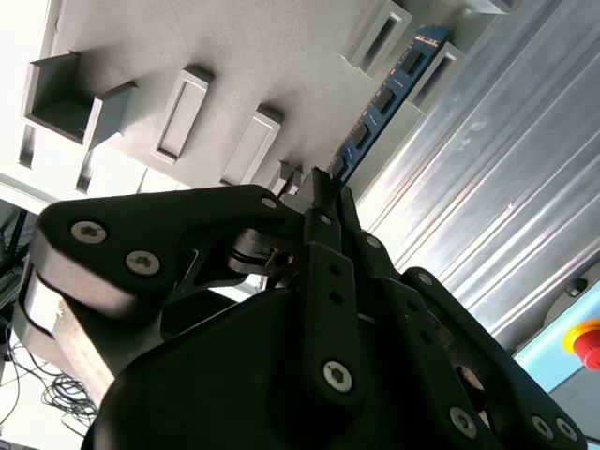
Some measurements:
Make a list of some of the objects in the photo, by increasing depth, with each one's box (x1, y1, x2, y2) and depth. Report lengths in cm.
1. gray plastic slot holder: [345, 0, 412, 77]; 18.6 cm
2. gray plastic slot holder: [407, 42, 464, 112]; 19.4 cm
3. gray plastic slot holder: [22, 53, 136, 151]; 21.2 cm
4. gray plastic slot holder: [152, 67, 212, 164]; 21.6 cm
5. gray plastic slot holder: [220, 107, 281, 186]; 22.5 cm

